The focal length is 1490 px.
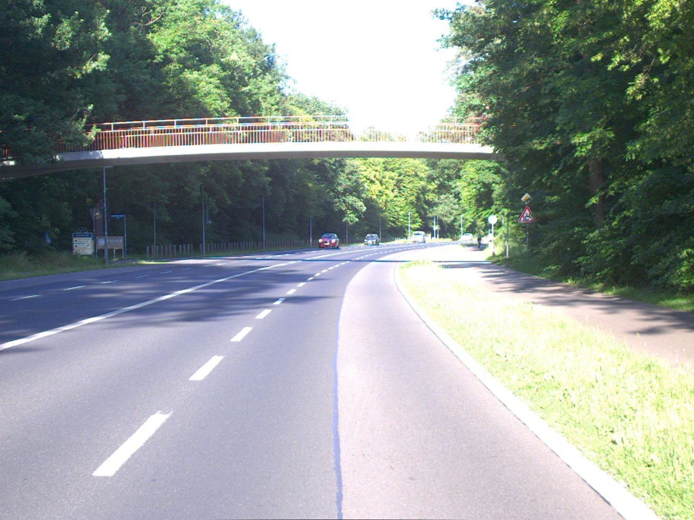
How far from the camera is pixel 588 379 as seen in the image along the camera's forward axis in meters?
14.5

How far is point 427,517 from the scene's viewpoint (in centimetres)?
794

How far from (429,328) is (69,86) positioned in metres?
55.1

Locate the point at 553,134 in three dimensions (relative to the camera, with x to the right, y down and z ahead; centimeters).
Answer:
(590, -358, 4252)

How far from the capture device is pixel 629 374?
580 inches

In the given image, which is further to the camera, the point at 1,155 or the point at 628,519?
the point at 1,155

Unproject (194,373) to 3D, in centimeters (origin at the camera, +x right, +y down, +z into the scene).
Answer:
(-159, 118, 1557)

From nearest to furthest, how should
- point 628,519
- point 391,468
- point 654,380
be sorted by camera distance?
point 628,519
point 391,468
point 654,380

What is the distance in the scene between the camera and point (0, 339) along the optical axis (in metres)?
19.8

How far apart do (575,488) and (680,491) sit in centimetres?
68

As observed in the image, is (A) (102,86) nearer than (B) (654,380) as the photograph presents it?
No

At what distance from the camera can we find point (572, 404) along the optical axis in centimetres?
1306

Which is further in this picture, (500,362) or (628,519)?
(500,362)

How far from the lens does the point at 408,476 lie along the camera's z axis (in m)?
9.20

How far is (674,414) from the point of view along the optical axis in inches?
466

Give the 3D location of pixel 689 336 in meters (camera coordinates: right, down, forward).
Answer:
(4.96, 1.10, 21.54)

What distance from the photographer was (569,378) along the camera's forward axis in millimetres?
14857

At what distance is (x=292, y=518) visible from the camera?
775 centimetres

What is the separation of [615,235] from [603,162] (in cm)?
288

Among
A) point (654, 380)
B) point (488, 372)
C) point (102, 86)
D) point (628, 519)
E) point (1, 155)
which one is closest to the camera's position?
point (628, 519)

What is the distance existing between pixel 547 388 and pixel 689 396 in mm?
1658

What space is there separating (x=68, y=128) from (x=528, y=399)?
5638cm

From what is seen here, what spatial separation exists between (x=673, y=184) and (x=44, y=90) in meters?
47.7
